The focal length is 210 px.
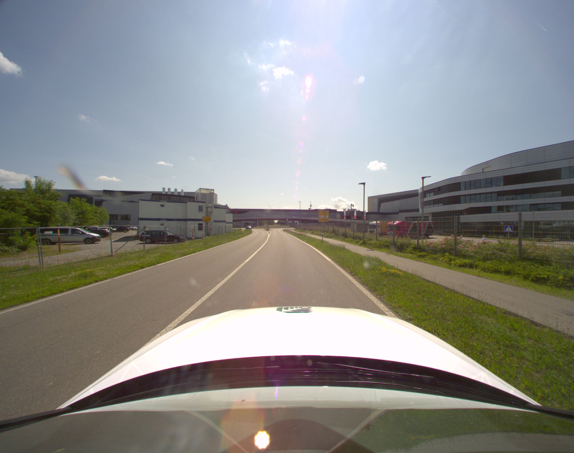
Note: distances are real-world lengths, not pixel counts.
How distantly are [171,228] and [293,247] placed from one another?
25.7 metres

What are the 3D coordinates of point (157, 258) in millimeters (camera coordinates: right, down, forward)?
(-6037, 1484, 9687)

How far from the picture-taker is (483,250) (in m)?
8.73

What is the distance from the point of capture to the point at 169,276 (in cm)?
674

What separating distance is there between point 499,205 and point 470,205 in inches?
254

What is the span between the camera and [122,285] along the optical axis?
5.79m

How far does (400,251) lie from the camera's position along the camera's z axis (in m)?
13.8

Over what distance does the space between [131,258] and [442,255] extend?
574 inches

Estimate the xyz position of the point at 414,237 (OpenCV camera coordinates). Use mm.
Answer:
(7288, 742, 12739)

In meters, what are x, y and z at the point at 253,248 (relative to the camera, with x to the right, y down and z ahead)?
(-2.65, 1.62, 15.25)

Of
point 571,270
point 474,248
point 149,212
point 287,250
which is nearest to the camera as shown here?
point 571,270

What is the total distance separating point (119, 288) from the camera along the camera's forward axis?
17.8ft

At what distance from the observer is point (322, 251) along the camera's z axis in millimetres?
12290

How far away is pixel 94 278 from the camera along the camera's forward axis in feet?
20.8

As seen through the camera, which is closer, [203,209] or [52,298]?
[52,298]

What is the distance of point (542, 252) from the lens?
6.75 meters

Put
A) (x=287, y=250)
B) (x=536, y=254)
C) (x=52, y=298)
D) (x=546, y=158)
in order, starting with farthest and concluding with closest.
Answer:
(x=546, y=158)
(x=287, y=250)
(x=536, y=254)
(x=52, y=298)

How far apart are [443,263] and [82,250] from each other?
88.3 ft

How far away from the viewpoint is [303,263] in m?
8.78

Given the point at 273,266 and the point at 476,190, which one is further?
the point at 476,190

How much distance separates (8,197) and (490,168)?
10372cm

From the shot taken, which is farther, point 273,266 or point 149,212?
point 149,212

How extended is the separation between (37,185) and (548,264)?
46.5m
